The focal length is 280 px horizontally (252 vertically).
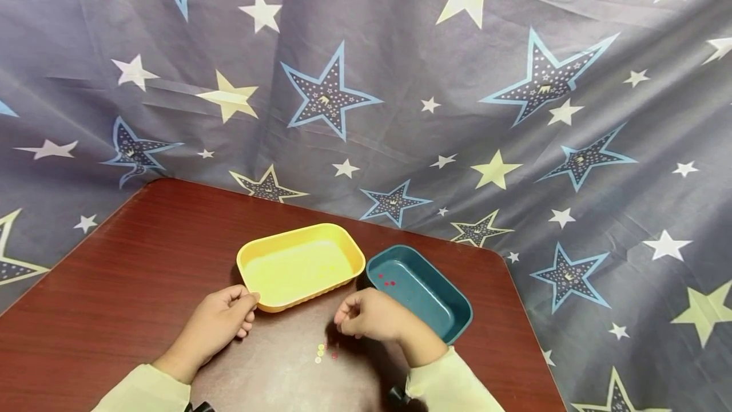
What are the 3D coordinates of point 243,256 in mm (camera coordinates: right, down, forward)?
(-253, 110, 540)

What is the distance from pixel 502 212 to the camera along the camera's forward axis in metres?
0.766

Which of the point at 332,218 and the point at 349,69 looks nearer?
the point at 349,69

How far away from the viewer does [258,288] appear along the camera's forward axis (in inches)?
22.47

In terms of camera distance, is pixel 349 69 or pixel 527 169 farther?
pixel 527 169

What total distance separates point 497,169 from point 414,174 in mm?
192

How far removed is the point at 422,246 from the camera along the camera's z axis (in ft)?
2.599

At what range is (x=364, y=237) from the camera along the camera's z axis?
78.3 cm

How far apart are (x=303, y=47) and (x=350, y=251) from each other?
445 millimetres

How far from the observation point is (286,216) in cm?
75.2

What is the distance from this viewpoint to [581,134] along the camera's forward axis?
55.9cm

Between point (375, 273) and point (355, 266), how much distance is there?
0.061 meters

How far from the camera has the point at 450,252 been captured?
2.689 ft

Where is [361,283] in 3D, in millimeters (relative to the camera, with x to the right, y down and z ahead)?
(-27, 202, 648)

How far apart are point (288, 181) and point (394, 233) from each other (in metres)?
0.338

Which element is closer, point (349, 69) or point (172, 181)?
point (349, 69)

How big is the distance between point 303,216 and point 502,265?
0.619 m

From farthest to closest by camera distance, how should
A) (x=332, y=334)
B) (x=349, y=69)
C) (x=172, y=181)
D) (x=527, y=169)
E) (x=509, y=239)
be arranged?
1. (x=509, y=239)
2. (x=172, y=181)
3. (x=527, y=169)
4. (x=332, y=334)
5. (x=349, y=69)

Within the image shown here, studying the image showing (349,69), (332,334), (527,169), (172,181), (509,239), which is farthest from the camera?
(509,239)

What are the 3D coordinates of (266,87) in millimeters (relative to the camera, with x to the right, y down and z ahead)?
(-205, -254, 534)

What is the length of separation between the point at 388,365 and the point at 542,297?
0.431 metres

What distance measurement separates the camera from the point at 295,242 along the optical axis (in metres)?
0.601

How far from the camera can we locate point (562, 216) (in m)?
0.725
